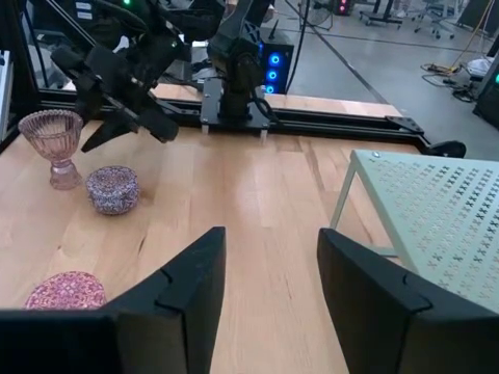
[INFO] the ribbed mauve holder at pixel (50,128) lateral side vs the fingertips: Left.
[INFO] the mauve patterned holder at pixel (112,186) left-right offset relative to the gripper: Left 0.169 meters.
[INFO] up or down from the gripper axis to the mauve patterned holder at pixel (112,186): Down.
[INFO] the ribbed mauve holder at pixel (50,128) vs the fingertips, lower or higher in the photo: Higher.
